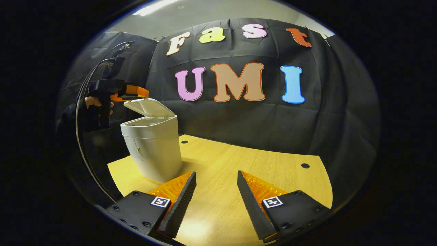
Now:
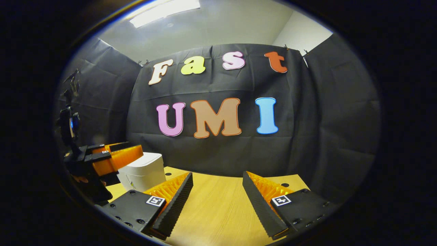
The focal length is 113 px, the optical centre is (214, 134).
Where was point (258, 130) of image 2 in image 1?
[283, 97]
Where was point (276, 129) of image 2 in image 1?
[302, 99]
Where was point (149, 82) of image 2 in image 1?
[167, 53]
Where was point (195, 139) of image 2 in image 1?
[215, 103]
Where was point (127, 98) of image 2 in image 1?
[144, 70]
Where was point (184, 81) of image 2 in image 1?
[203, 48]
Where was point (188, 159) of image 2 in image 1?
[208, 125]
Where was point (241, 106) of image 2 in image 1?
[265, 72]
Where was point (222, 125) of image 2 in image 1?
[244, 89]
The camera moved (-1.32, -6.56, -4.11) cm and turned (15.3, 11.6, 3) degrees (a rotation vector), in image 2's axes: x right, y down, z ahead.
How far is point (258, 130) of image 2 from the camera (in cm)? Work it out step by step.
Match in image 1: (283, 97)
Lens distortion: too large to triangulate
Depth ~ 70.1 cm
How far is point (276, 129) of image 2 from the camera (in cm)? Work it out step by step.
Match in image 1: (302, 99)
Lens distortion: too large to triangulate
Depth ~ 67.3 cm
